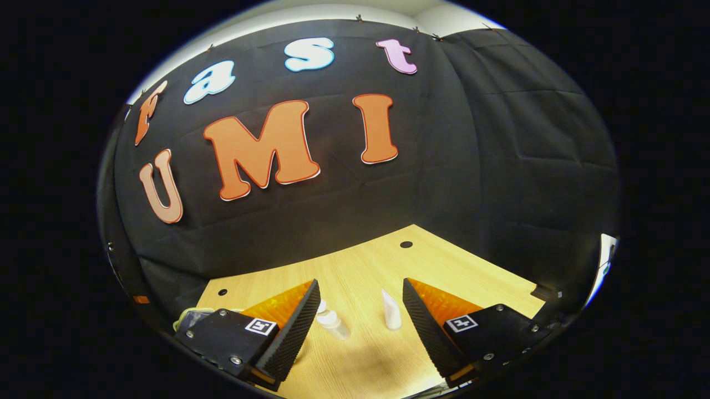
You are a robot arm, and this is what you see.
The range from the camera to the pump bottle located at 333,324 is 11.6 in.
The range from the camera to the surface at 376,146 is 25.0 in.
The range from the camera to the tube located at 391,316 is 12.4 in.
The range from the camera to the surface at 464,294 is 14.7 in.
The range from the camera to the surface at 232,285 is 22.2 in.
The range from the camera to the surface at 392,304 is 12.0 in.
